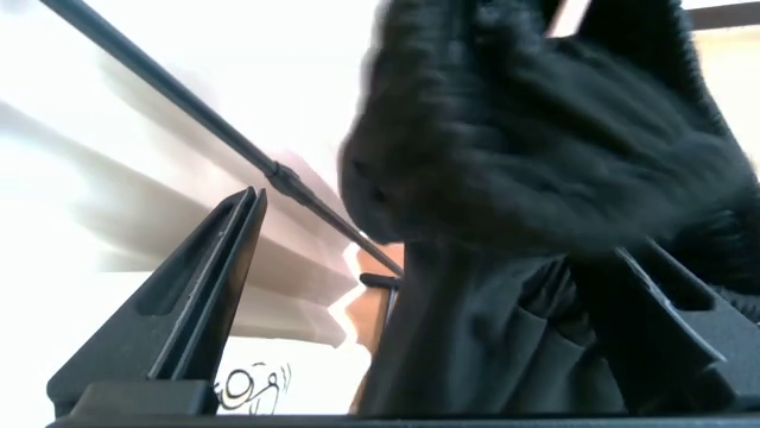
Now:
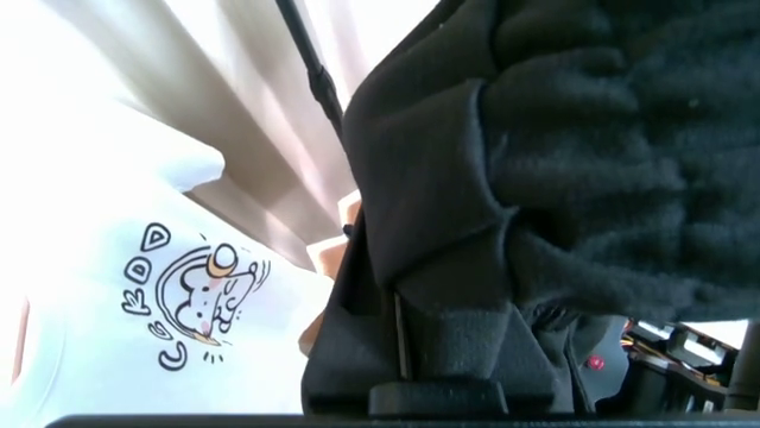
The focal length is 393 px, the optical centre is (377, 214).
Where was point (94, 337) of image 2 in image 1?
out of view
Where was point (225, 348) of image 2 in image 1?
out of view
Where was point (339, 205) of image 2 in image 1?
[346, 258]
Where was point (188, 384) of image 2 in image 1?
out of view
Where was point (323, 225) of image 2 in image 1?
[337, 284]
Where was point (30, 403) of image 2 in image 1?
out of view
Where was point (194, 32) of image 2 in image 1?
[143, 167]
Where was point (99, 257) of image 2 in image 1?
out of view
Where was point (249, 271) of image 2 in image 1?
[270, 384]
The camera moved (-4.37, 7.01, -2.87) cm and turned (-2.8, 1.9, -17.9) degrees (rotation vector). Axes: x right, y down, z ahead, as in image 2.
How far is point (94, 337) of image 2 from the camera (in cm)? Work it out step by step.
Match in image 1: out of view, so can't triangulate
Estimated depth: about 33.3 cm
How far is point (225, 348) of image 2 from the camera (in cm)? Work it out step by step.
Match in image 1: out of view, so can't triangulate
Estimated depth: about 52.2 cm
